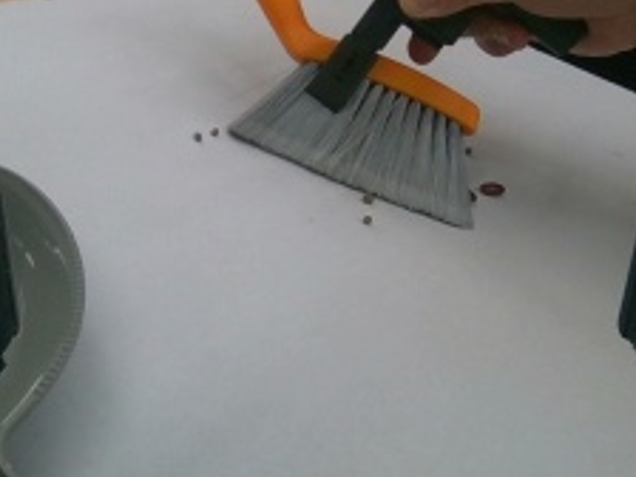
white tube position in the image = no white tube in view
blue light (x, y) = blue light not visible
bristles (x, y) = (x=367, y=140)
closer one (the spot at pixel (x=38, y=4), the spot at pixel (x=285, y=123)) = the spot at pixel (x=285, y=123)
